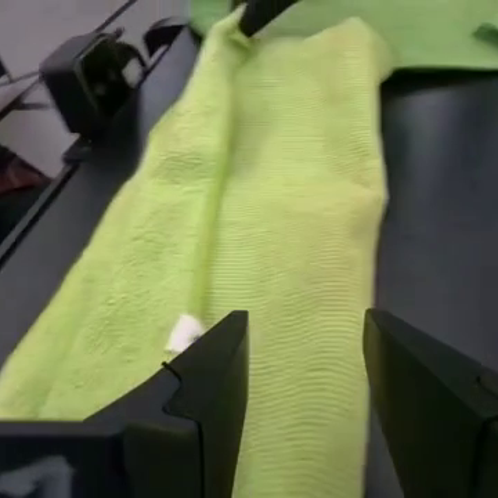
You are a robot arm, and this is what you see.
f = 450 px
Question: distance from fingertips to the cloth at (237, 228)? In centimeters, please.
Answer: 11.0 centimeters

